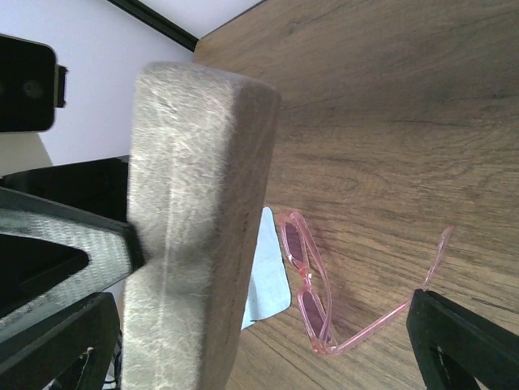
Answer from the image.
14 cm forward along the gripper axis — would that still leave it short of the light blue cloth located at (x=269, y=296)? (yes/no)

Yes

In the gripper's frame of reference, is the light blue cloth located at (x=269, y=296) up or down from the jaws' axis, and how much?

19.8 cm down

